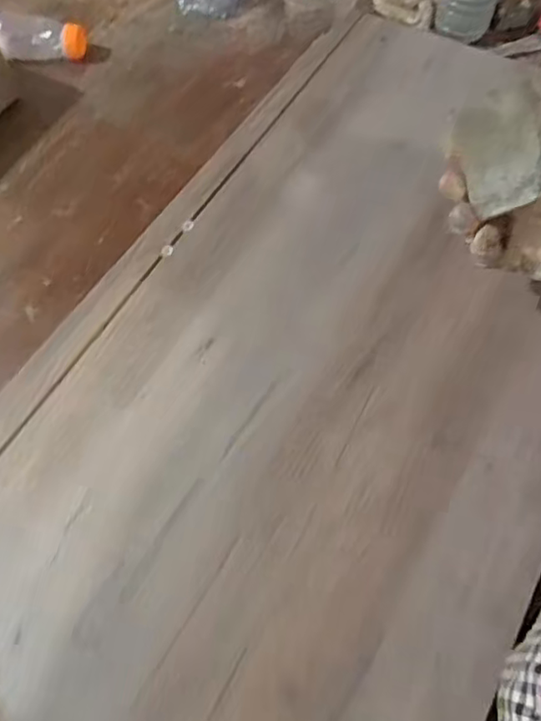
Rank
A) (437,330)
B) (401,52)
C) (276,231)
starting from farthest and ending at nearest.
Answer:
(401,52) → (276,231) → (437,330)

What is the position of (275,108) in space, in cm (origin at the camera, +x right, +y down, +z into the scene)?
(0.4, -24.9, 60.3)

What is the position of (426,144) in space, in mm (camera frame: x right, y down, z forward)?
(141, -198, 566)

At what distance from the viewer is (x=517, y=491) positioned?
418mm

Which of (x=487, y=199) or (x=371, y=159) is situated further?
(x=371, y=159)

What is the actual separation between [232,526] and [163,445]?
7.5cm

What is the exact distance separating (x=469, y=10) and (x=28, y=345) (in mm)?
667

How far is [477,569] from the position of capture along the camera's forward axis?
15.71 inches

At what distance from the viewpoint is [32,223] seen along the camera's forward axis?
2.214 feet

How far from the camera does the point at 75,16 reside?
0.854 m

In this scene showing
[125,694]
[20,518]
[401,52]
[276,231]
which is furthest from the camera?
[401,52]

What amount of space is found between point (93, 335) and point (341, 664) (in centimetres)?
29.3

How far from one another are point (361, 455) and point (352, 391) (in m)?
0.049

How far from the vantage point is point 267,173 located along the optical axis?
1.811ft

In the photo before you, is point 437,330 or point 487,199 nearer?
point 487,199

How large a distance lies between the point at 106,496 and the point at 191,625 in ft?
0.333

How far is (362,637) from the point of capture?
0.381 m

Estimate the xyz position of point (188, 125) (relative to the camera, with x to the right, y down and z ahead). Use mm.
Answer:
(-104, -294, 759)

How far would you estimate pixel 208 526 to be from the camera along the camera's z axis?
1.346 feet

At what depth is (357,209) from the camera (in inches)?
21.31

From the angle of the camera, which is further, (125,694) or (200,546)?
(200,546)

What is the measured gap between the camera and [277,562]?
402 mm

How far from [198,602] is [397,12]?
795 millimetres
